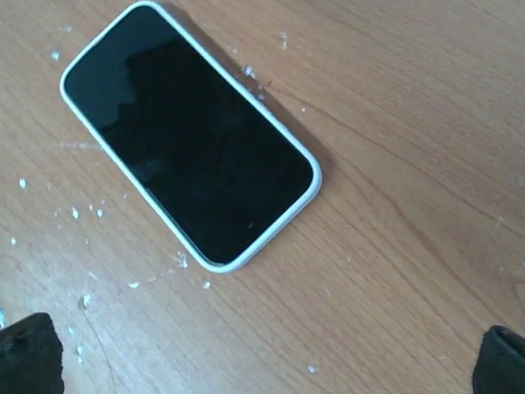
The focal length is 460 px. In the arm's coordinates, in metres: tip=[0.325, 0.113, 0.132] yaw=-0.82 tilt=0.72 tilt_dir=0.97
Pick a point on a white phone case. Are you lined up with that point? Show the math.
White phone case: pixel (295, 208)
Spot straight below the gripper: (322, 307)
Offset right in the picture ≈ -0.011 m
Offset up in the picture ≈ 0.047 m
Picture right, in the arm's axes = (cos(yaw), sin(yaw)) = (cos(-0.82), sin(-0.82)) = (0.682, -0.731)
Picture up, in the arm's axes = (-sin(yaw), cos(yaw)) = (0.731, 0.682)
Move = offset right · picture right + offset up · picture up = -0.011 · (0.682, -0.731) + 0.047 · (0.731, 0.682) = (0.027, 0.040) m
Goal = tip + move = (0.325, 0.113) + (0.027, 0.040) = (0.352, 0.153) m
Distance to move = √(0.027² + 0.040²) = 0.048 m
Lined up (within 0.02 m)? 0.048 ≥ 0.02, so no
